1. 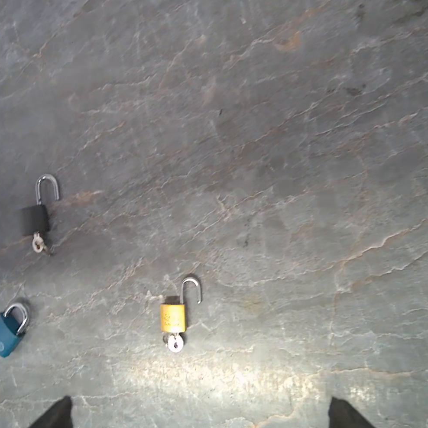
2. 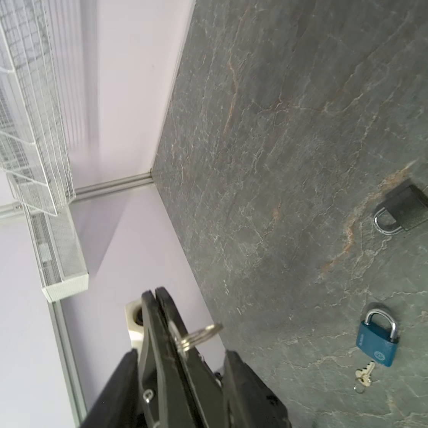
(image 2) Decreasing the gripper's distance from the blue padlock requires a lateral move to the right.
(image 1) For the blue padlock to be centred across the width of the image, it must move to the right.
